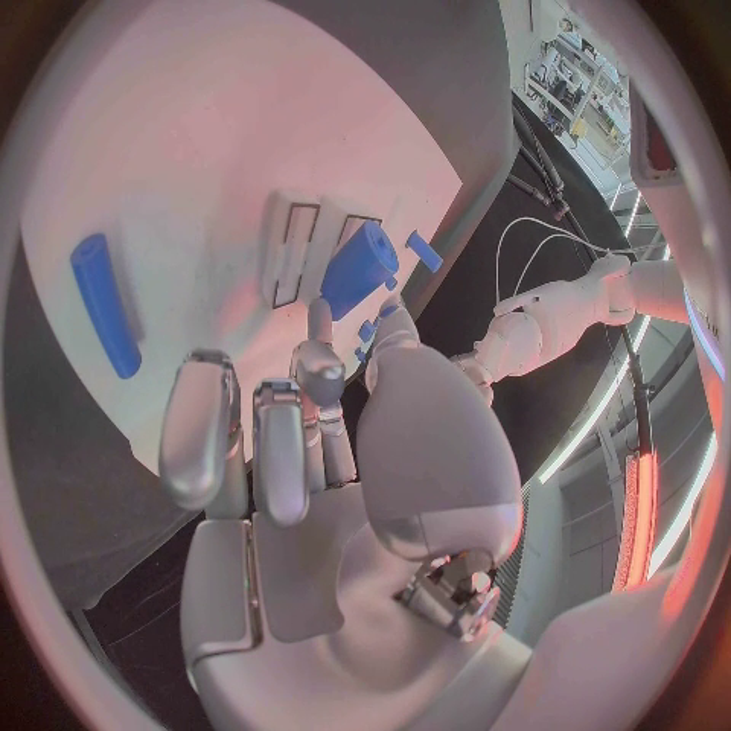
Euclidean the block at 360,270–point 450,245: 40.4 centimetres
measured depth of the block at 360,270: 11.6 centimetres
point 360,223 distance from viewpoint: 11.9 centimetres
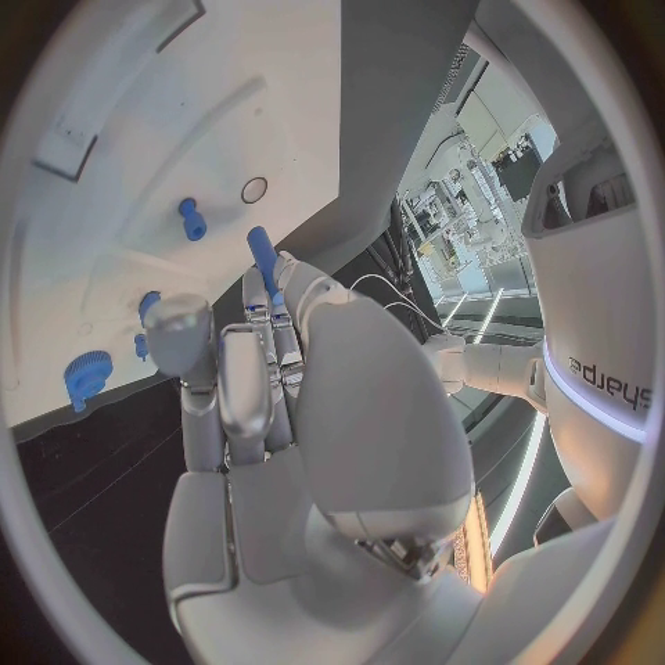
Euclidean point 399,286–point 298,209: 55.1 centimetres
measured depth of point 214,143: 7.0 centimetres
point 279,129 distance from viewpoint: 9.0 centimetres
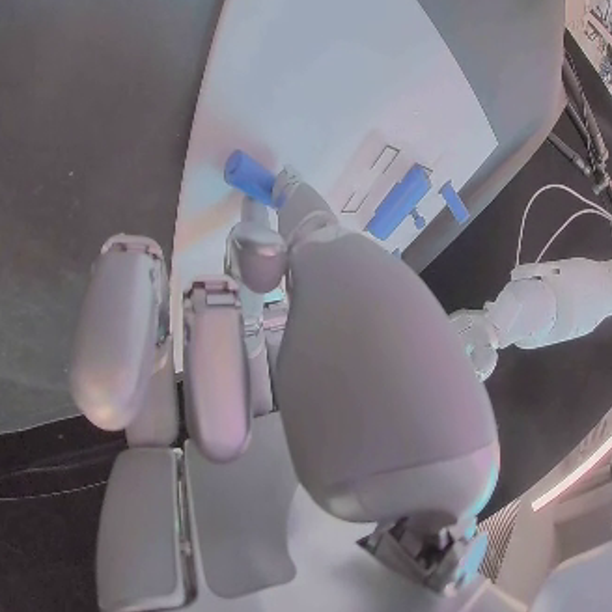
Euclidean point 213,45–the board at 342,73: 6.2 centimetres
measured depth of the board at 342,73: 9.6 centimetres
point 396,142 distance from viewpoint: 15.7 centimetres
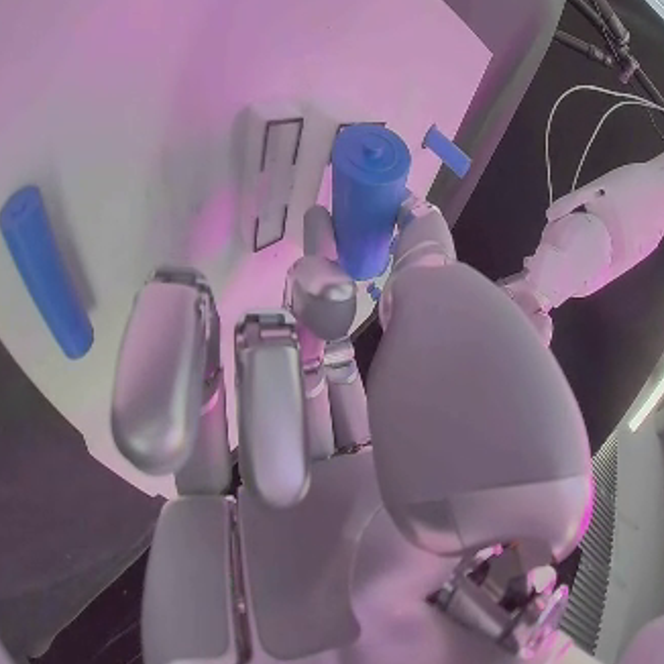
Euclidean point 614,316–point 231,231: 108.4 centimetres
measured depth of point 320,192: 13.6 centimetres
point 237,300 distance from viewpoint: 15.9 centimetres
